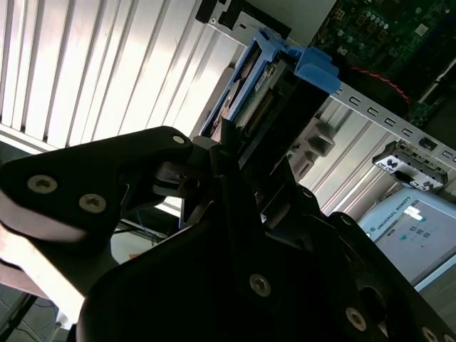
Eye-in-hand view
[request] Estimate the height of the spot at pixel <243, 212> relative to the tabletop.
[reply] 370mm
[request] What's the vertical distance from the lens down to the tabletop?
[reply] 438mm
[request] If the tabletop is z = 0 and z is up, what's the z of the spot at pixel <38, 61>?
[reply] 0mm
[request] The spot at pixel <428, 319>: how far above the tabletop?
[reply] 385mm
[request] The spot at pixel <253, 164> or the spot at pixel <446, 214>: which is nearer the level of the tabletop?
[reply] the spot at pixel <446, 214>
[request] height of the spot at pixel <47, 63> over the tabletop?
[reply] 0mm
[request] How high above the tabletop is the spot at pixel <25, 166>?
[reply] 380mm
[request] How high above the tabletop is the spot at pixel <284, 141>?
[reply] 317mm
